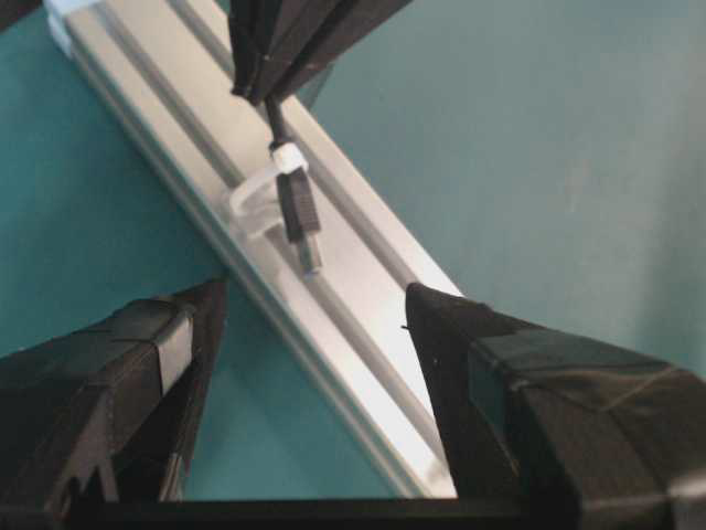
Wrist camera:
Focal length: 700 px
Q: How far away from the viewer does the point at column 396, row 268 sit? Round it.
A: approximately 0.26 m
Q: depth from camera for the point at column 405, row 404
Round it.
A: approximately 0.24 m
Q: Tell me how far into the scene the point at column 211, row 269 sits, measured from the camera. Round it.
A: approximately 0.28 m
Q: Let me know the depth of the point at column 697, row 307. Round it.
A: approximately 0.31 m
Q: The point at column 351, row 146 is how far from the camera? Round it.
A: approximately 0.31 m
